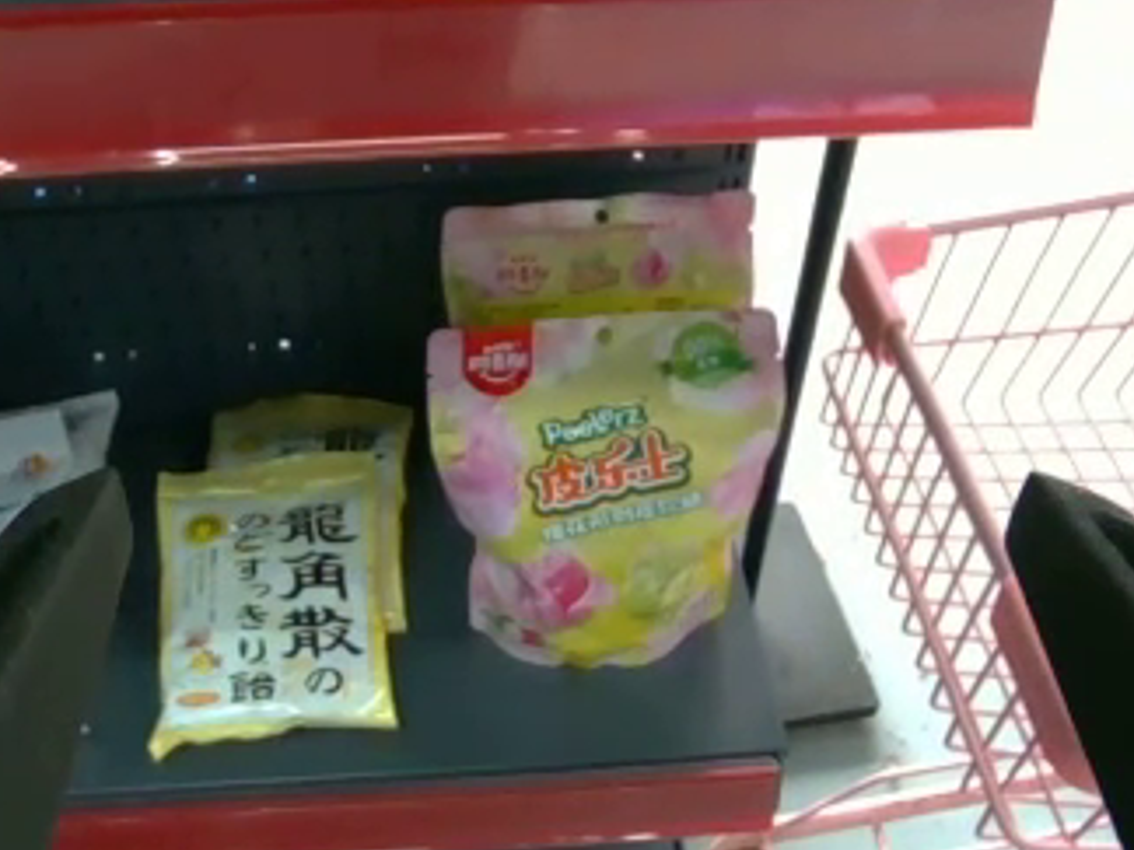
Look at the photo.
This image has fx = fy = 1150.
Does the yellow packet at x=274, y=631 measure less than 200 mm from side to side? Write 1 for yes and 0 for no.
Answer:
1
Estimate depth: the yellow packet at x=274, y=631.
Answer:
632 mm
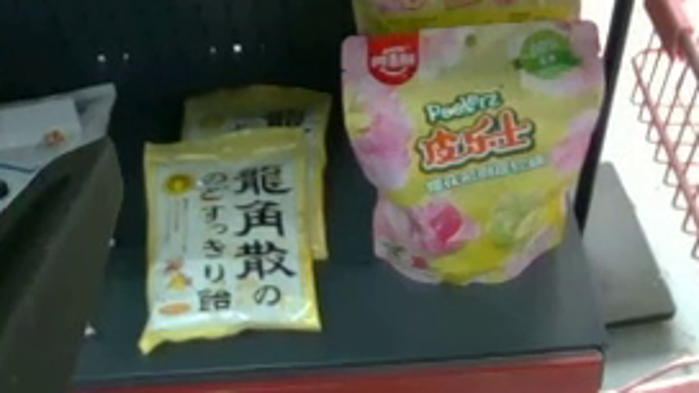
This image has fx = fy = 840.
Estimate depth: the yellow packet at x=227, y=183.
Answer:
673 mm
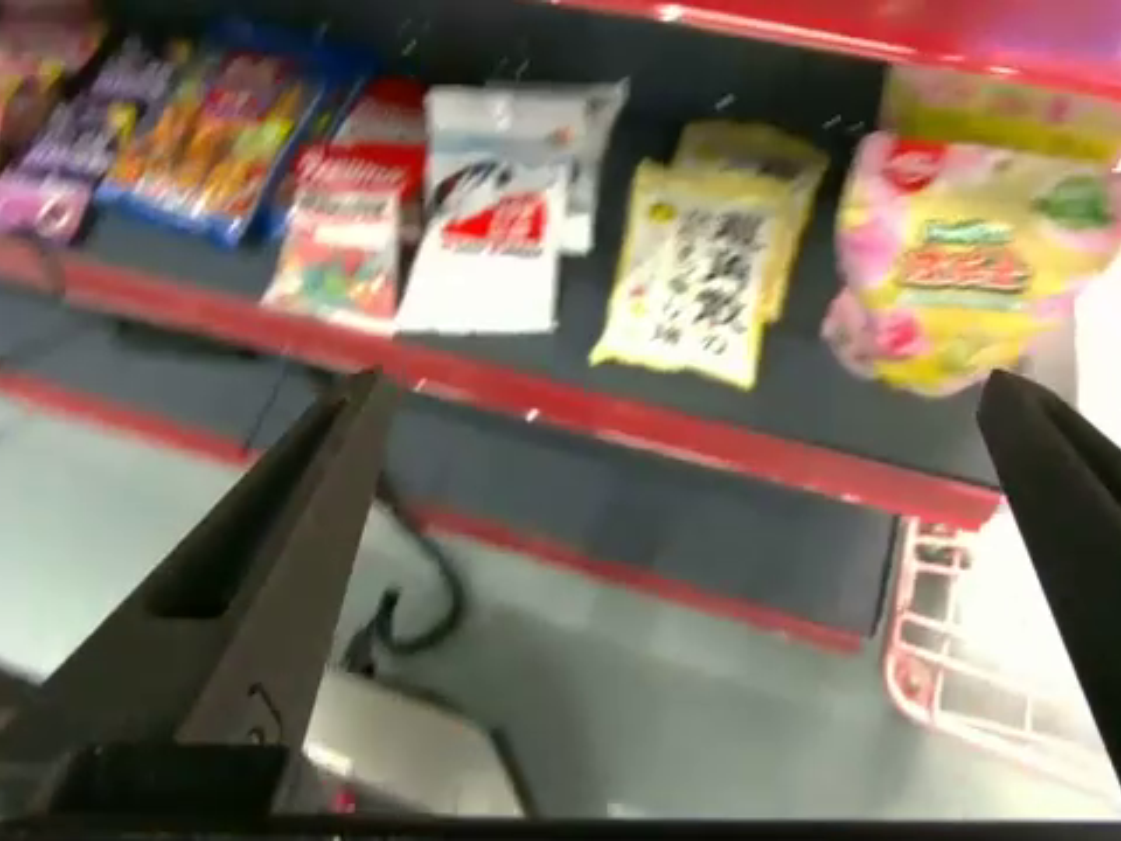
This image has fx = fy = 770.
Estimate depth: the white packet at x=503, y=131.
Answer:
656 mm
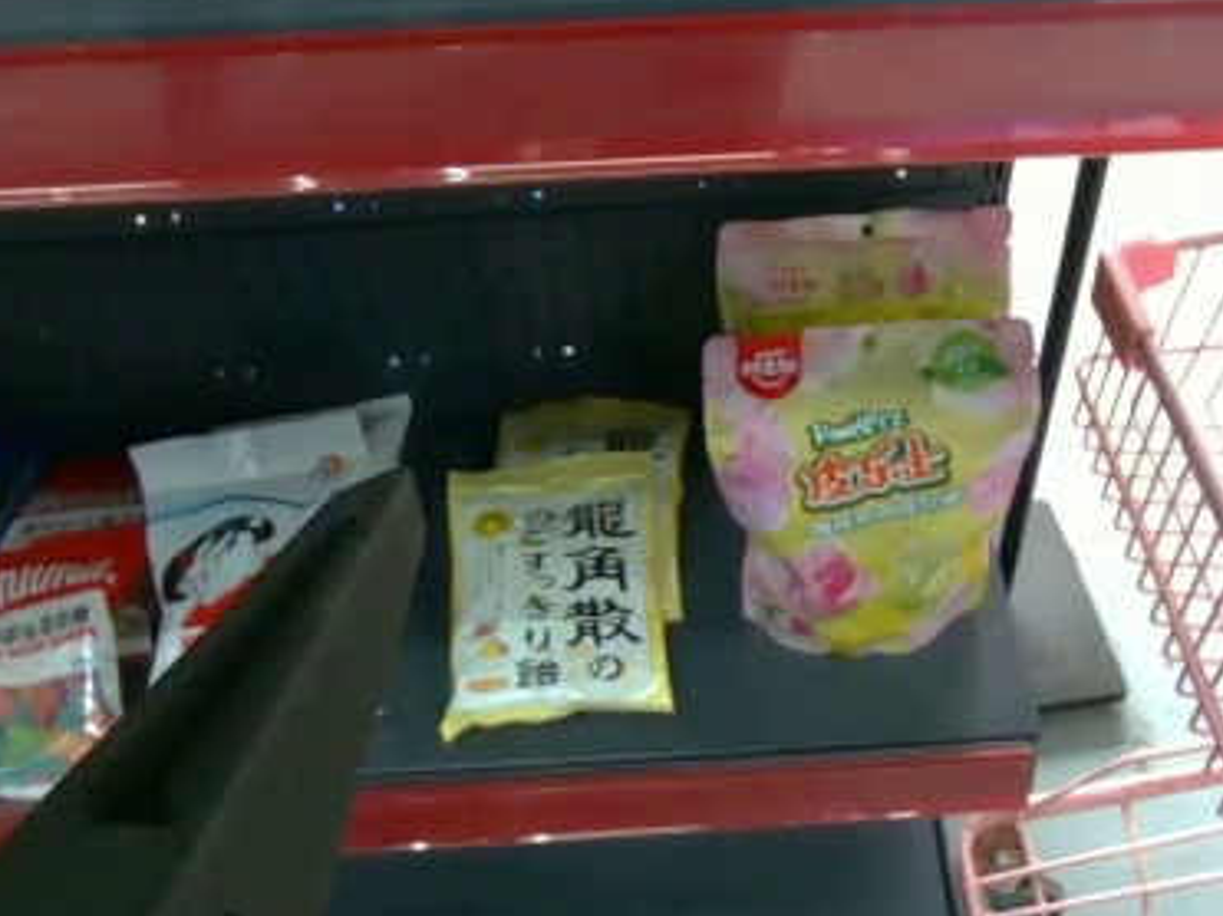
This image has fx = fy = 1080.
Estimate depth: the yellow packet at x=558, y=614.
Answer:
636 mm
